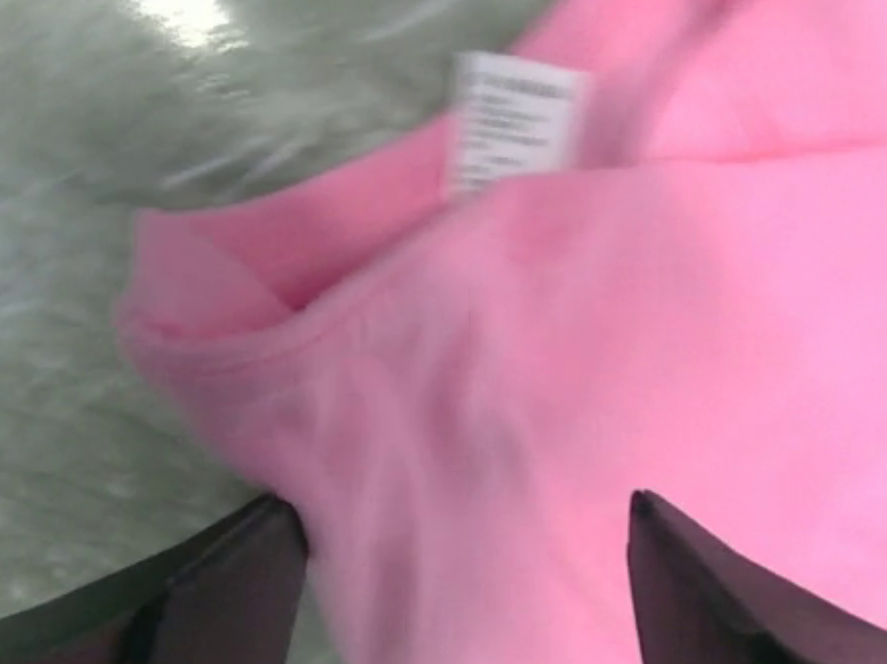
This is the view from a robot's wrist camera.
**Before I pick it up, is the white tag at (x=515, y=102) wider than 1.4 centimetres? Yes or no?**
yes

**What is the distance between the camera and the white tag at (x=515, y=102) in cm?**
~18.4 centimetres

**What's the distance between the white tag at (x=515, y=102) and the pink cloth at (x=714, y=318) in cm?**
~9.0 centimetres

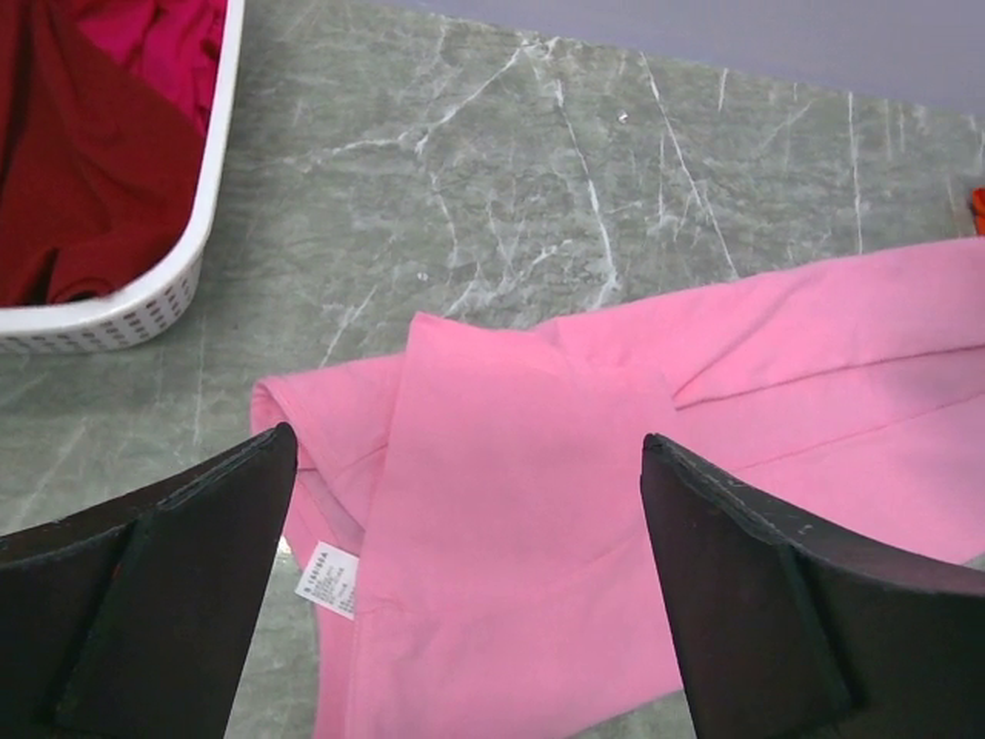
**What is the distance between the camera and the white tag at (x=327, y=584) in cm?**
~32.9 centimetres

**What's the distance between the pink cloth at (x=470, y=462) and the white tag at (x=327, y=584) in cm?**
~10.7 centimetres

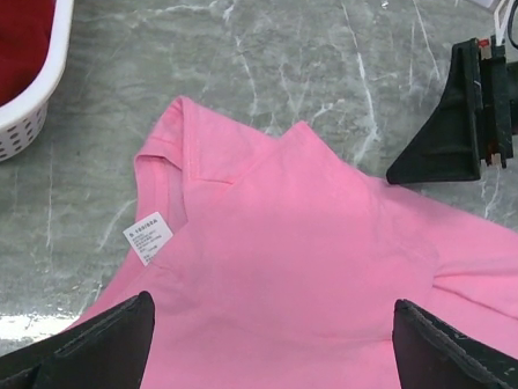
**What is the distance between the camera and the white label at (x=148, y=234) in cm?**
~34.7 centimetres

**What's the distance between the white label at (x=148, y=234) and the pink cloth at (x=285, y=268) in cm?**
~11.2 centimetres

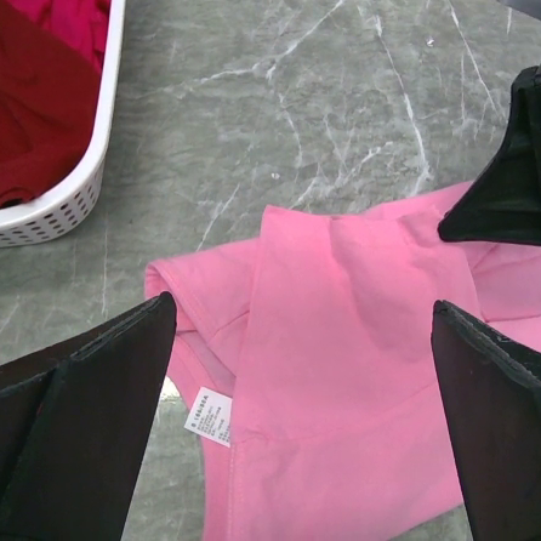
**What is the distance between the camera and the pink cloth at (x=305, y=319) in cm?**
~36.8 centimetres

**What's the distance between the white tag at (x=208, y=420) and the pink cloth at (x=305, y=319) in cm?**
~10.1 centimetres

